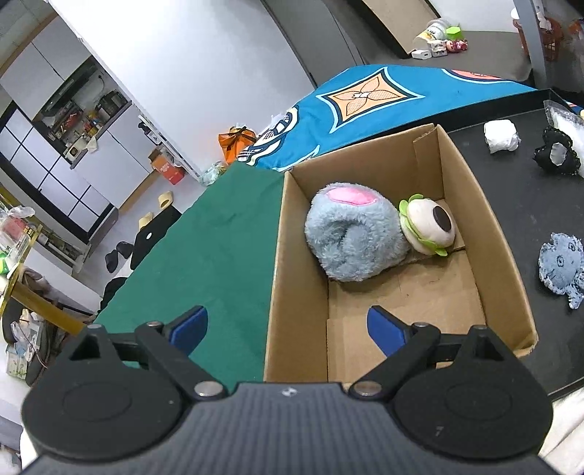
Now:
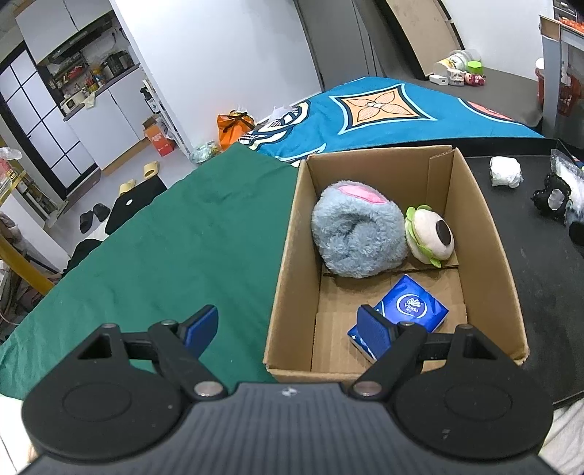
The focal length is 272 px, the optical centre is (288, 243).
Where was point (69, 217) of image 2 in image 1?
[94, 260]
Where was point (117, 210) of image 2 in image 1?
[139, 245]
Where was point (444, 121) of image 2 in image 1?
[432, 96]
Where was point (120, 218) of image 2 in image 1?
[141, 253]
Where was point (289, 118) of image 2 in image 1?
[281, 126]
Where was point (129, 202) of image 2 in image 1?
[148, 235]
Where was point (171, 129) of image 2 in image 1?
[177, 157]
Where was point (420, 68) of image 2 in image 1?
[400, 47]
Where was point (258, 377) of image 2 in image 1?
hidden
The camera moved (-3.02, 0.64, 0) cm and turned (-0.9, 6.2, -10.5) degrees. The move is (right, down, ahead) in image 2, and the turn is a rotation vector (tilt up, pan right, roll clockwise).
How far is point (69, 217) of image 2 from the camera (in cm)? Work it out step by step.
Same point in image 1: (94, 260)
Lens distortion: too large to triangulate
Estimated depth ≈ 195.1 cm
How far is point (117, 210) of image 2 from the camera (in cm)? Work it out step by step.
Same point in image 1: (139, 245)
Lens distortion: too large to triangulate
Estimated depth ≈ 104.1 cm
